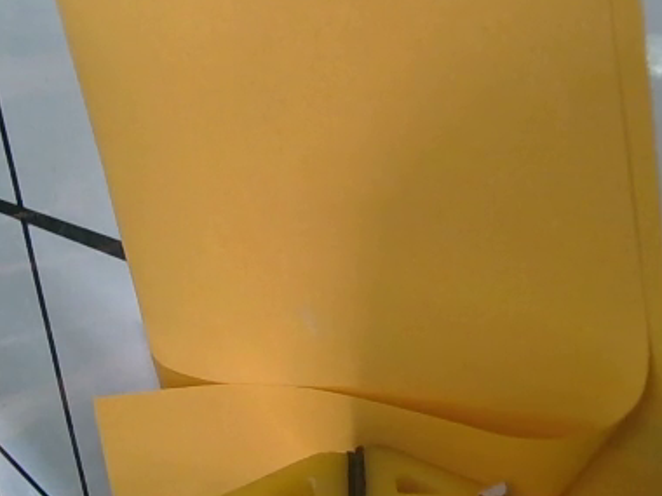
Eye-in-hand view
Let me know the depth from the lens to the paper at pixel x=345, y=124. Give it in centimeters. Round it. Its depth is about 8 centimeters.
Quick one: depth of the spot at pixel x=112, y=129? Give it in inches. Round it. 5 inches.
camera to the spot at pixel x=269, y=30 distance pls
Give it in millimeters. Somewhere near 85 millimeters.
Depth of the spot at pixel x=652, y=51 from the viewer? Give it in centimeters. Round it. Around 5 centimeters.
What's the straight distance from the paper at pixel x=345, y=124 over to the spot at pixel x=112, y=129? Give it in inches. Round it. I get 2 inches.
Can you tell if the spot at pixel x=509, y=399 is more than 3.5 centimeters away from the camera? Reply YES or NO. YES
